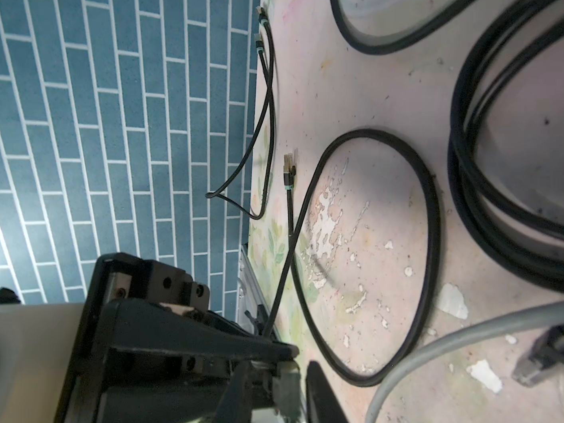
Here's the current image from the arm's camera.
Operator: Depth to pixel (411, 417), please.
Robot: 18.0cm
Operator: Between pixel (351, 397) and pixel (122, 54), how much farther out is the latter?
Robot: 24.8cm
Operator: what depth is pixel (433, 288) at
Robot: 16.2cm
